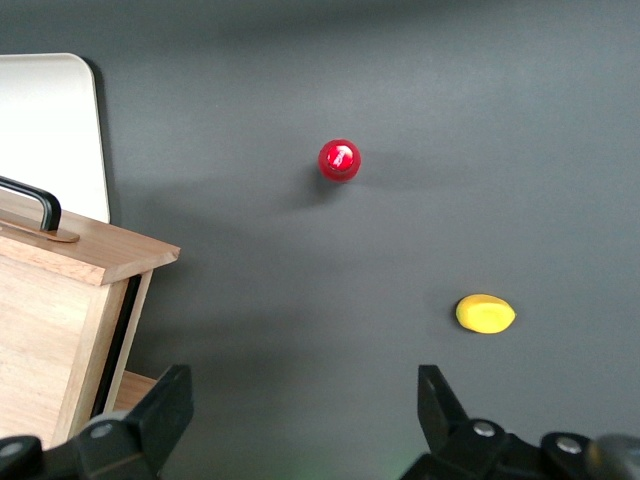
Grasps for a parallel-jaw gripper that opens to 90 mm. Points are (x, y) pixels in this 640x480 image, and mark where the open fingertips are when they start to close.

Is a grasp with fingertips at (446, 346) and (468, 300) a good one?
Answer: No

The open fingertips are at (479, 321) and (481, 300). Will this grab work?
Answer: No

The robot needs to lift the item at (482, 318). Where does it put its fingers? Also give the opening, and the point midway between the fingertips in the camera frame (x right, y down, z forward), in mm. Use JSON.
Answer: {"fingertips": [[479, 337], [482, 284]], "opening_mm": 86, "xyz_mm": [242, 109, 594]}

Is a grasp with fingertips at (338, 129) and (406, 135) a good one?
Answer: No

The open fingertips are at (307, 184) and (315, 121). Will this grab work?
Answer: No

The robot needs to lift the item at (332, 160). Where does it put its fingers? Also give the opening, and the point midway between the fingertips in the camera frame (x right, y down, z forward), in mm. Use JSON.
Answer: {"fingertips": [[307, 159], [375, 162]], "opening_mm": 76, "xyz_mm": [18, -88, 431]}

